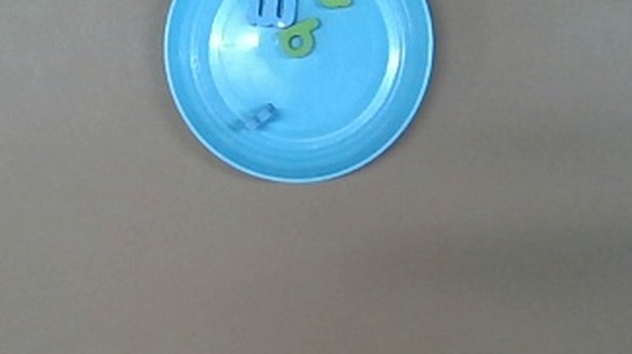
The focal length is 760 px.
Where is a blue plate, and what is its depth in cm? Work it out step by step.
Position in the image: (374, 106)
Endpoints: (164, 46), (432, 46)
Size in the image = 432 - 164 = 268 px
Actual size ≈ 20.0 cm
Depth = focal length · actual size / size in the image = 760 · 20.0 / 268 = 56.7 cm
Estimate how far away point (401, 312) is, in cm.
61.2
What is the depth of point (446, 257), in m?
0.602
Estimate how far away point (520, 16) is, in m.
0.567
